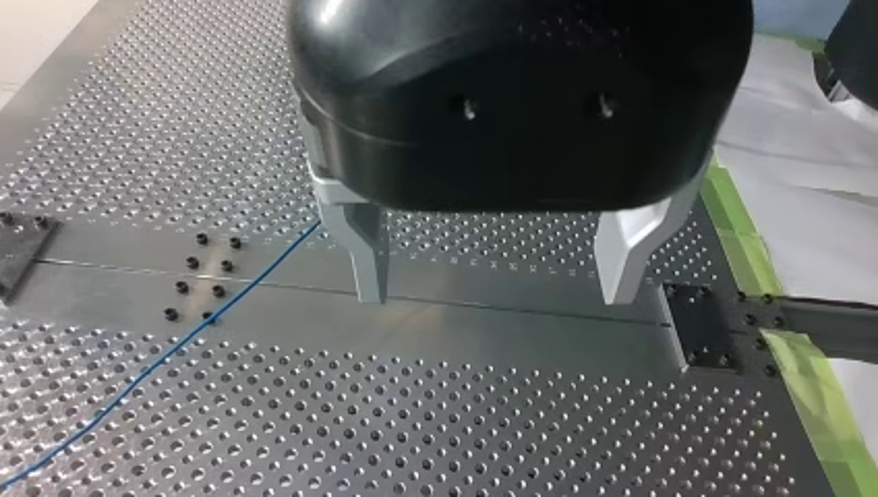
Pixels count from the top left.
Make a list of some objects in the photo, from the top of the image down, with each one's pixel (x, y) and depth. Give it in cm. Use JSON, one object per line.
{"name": "black metal bracket", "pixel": [23, 239], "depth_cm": 55.4}
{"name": "green tape", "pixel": [748, 255], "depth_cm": 68.3}
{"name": "green tape", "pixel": [827, 419], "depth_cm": 54.6}

